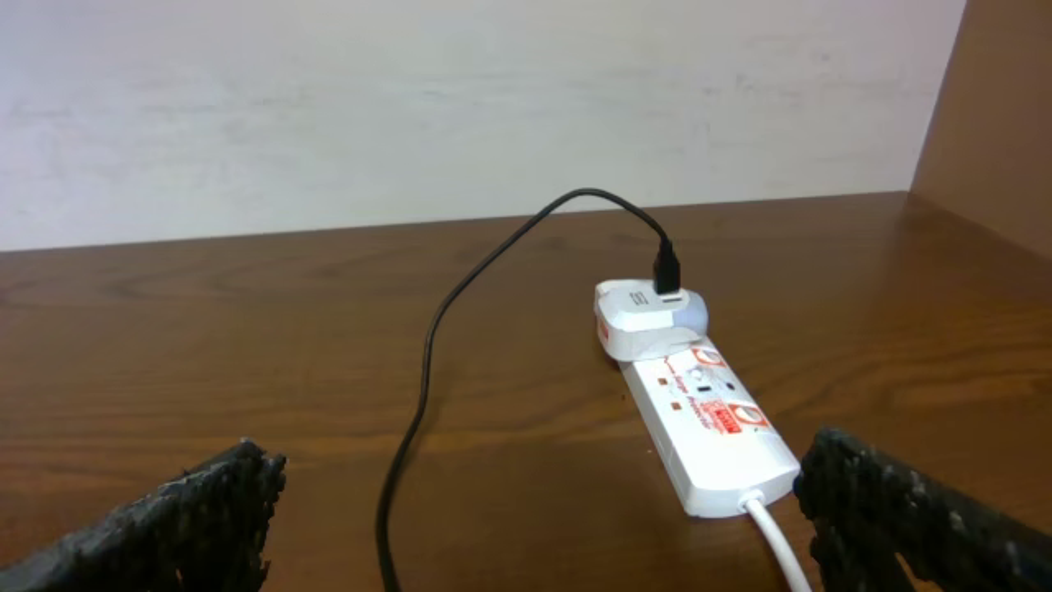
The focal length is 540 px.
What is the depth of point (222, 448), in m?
0.33
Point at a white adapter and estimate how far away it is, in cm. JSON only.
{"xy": [651, 323], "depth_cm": 33.6}
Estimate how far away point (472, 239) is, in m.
0.58
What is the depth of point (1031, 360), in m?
0.38
